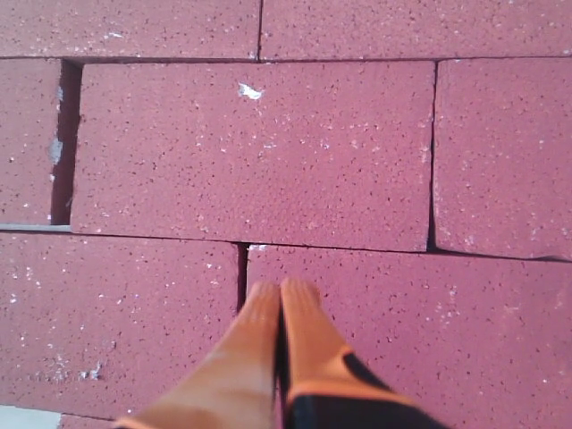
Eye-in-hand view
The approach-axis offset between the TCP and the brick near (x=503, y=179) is 145 millimeters.
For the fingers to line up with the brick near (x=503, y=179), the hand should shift 131 millimeters to the right.
